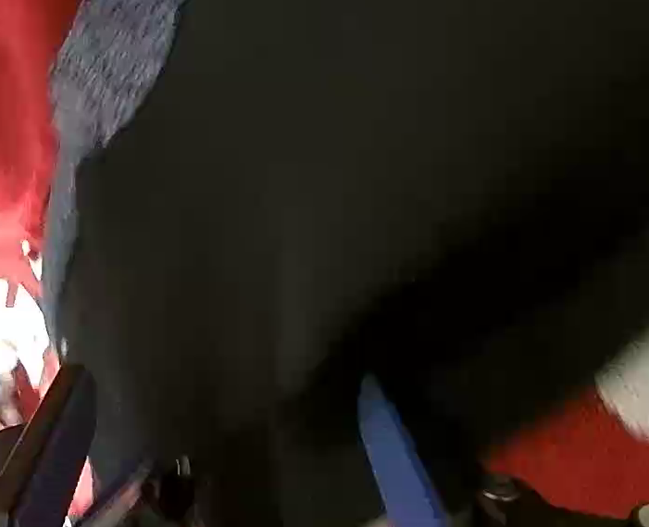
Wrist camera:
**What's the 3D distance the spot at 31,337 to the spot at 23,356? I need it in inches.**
2.2 inches

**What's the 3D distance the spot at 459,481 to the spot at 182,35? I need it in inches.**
5.1 inches

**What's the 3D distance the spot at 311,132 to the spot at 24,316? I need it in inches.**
23.5 inches

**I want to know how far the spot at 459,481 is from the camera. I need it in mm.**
81 millimetres

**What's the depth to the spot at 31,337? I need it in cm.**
61.8 centimetres

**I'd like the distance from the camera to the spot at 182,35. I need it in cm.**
14.5 centimetres

